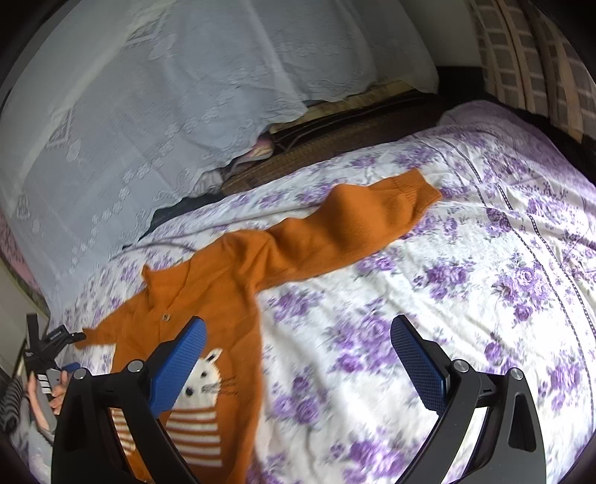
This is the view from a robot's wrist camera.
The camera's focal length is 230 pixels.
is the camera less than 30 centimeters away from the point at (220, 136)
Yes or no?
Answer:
No.
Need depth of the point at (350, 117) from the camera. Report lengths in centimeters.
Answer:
52.6 centimeters.
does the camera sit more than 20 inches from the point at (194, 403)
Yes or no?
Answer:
No.
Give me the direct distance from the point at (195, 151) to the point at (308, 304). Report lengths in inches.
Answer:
21.3 inches.
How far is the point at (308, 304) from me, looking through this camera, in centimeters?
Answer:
22.8 centimeters.
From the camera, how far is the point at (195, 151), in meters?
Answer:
0.537 meters.
